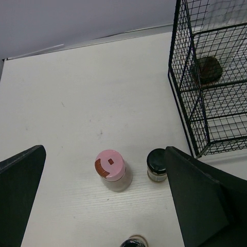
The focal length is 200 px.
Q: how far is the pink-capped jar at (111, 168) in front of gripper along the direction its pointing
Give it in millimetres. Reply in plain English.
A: In the gripper's forward direction, the gap from the tips to the pink-capped jar at (111, 168) measures 68mm.
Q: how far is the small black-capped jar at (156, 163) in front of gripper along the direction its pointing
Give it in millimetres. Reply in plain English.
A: In the gripper's forward direction, the gap from the tips to the small black-capped jar at (156, 163) measures 72mm.
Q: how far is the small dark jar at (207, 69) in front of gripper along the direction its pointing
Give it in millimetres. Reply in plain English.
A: In the gripper's forward direction, the gap from the tips to the small dark jar at (207, 69) measures 269mm.
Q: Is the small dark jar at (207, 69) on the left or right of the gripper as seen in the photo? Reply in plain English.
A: With the gripper as reference, the small dark jar at (207, 69) sits to the right.
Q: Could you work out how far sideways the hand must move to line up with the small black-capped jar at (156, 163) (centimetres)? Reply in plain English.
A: For the fingers to line up with the small black-capped jar at (156, 163), the hand should shift 7.4cm right.
